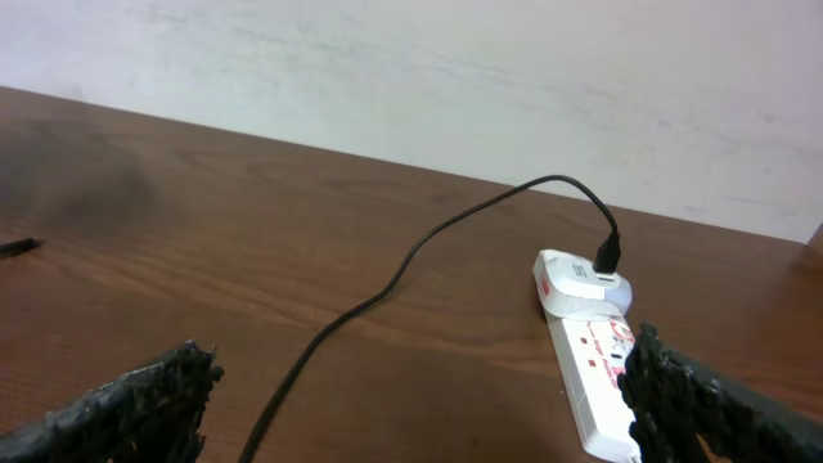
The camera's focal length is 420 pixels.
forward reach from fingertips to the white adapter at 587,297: 205 millimetres
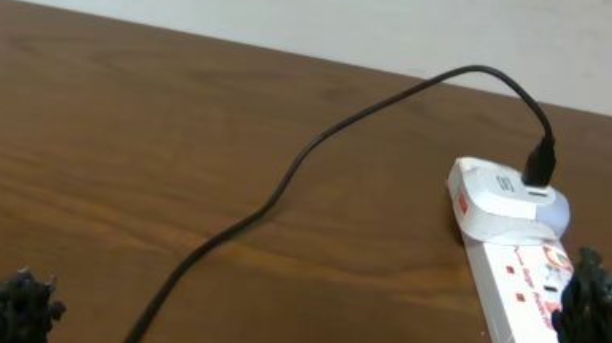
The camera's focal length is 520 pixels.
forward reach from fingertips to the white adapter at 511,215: 206 millimetres
